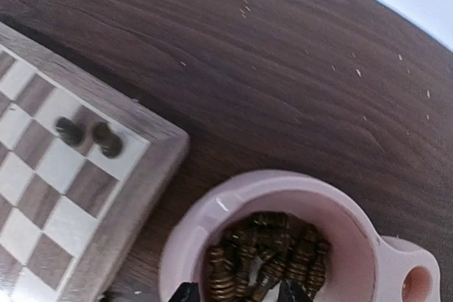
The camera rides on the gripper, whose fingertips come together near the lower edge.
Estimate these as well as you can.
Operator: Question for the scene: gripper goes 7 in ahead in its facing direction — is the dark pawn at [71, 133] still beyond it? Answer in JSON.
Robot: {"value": false}
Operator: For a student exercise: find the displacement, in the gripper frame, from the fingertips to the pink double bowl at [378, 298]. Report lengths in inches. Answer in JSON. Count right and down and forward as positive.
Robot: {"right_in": 3.7, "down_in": 2.6, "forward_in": 1.3}
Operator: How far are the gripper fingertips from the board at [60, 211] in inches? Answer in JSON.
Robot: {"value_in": 5.4}
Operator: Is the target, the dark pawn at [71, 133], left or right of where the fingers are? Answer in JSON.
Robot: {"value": "left"}
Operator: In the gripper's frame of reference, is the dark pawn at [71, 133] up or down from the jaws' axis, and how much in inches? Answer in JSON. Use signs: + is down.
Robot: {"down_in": -1.2}
